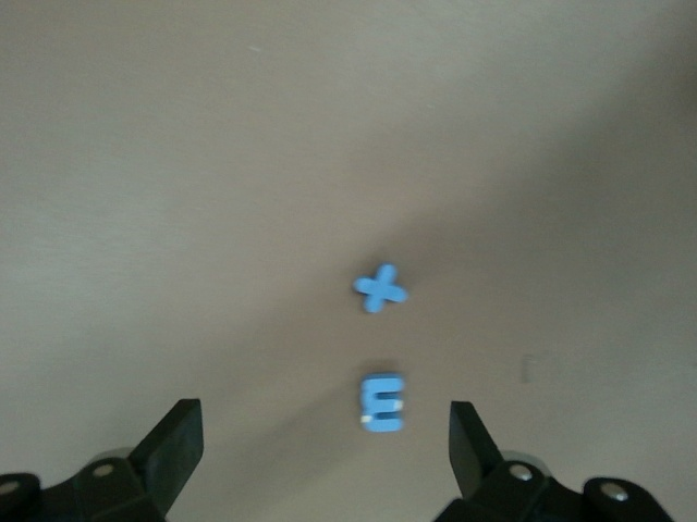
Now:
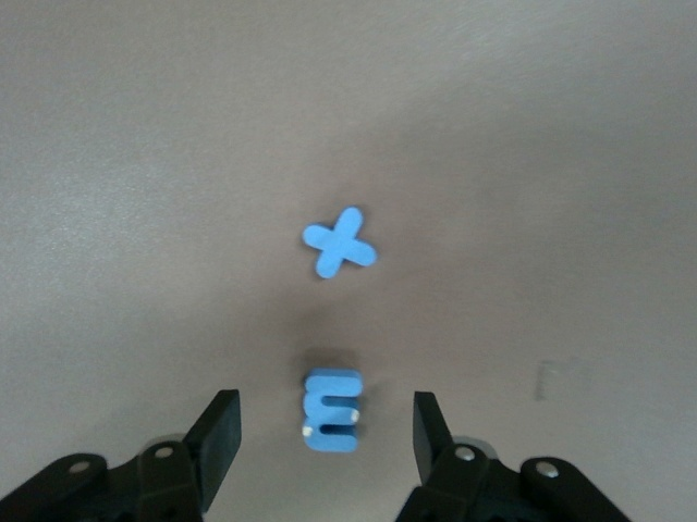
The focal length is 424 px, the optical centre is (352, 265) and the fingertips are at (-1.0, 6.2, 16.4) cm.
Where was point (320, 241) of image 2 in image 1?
[367, 288]
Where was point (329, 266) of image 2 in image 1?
[374, 304]
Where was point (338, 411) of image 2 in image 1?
[386, 402]
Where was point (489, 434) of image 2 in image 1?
[492, 410]
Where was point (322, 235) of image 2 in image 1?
[368, 284]
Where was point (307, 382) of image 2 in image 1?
[363, 384]
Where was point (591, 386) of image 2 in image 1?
[560, 370]
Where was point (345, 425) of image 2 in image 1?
[392, 411]
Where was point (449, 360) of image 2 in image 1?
[462, 361]
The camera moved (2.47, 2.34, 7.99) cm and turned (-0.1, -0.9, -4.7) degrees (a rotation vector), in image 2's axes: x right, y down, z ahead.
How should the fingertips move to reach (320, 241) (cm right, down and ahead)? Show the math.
In image 1: (367, 288)
Lens distortion: small
Corrected for the turn = (367, 288) rotated by (0.1, 0.9, 4.7) degrees = (372, 289)
Shift in x = 372 − 320 = 52 px
Pixels from centre = 372 − 352 = 20 px
Depth = (focal length × move right − pixels from centre × move ahead) ÷ shift = (424 × 2.47 − 20 × 7.99) ÷ 52 = (1047.28 − 159.8) ÷ 52 = 887.48 ÷ 52 = 17.1 cm
Right of the camera = (x − centre x) × depth ÷ focal length = (320 − 352) × 17.1 ÷ 424 = -1.3 cm
Down from the camera = (y − centre y) × depth ÷ focal length = (241 − 265) × 17.1 ÷ 424 = -1.0 cm
From the fingertips = (right, down, depth) − fingertips = (-1.3, -1.0, 17.1) − (-1.0, 6.2, 16.4) = (-0.3, -7.2, 0.7) cm
Would the fingertips close on that exact spot? no
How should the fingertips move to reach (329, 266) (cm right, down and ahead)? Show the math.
In image 1: (374, 304)
Lens distortion: small
Corrected for the turn = (374, 304) rotated by (0.1, 0.9, 4.7) degrees = (377, 305)
Shift in x = 377 − 329 = 48 px
Pixels from centre = 377 − 352 = 25 px
Depth = (focal length × move right − pixels from centre × move ahead) ÷ shift = (424 × 2.47 − 25 × 7.99) ÷ 48 = (1047.28 − 199.75) ÷ 48 = 847.53 ÷ 48 = 17.7 cm
Right of the camera = (x − centre x) × depth ÷ focal length = (329 − 352) × 17.7 ÷ 424 = -1.0 cm
Down from the camera = (y − centre y) × depth ÷ focal length = (266 − 265) × 17.7 ÷ 424 = 0.0 cm
From the fingertips = (right, down, depth) − fingertips = (-1.0, 0.0, 17.7) − (-1.0, 6.2, 16.4) = (0.0, -6.2, 1.3) cm
Would the fingertips close on that exact spot? no
